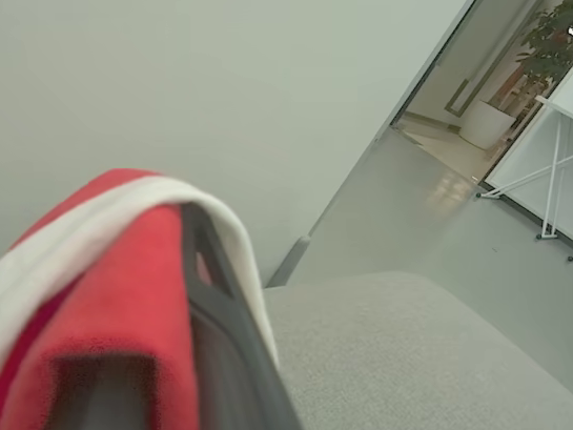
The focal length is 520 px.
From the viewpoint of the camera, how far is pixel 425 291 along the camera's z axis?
96.2 centimetres

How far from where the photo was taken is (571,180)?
3911mm

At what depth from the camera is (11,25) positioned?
1.629 ft

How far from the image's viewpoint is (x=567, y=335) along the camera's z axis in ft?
8.76

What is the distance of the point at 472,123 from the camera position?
479.9 cm

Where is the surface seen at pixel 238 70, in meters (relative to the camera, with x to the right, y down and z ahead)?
(-0.071, -0.218, 0.780)

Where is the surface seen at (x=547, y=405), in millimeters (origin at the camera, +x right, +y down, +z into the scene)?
(353, 263, 843)

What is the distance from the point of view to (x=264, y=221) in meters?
1.11

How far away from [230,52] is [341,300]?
0.39 m

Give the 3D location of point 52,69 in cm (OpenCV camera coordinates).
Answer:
(-27.4, -17.3, 56.4)

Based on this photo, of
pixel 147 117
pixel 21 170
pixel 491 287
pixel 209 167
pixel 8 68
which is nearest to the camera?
pixel 8 68

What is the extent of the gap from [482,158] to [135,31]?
14.803ft

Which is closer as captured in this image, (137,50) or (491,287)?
(137,50)

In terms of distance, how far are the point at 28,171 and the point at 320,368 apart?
43.4 cm

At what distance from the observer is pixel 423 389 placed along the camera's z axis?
695 mm

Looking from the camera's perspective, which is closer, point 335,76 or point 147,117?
point 147,117

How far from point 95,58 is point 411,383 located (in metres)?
0.55

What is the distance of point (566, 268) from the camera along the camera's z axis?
3.60 meters

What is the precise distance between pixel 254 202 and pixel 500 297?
1950mm

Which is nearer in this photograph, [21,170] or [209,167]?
[21,170]

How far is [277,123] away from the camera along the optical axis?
0.93m

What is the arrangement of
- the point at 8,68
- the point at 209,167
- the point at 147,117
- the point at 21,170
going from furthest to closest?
the point at 209,167 > the point at 147,117 > the point at 21,170 > the point at 8,68

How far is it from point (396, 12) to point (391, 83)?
0.575ft
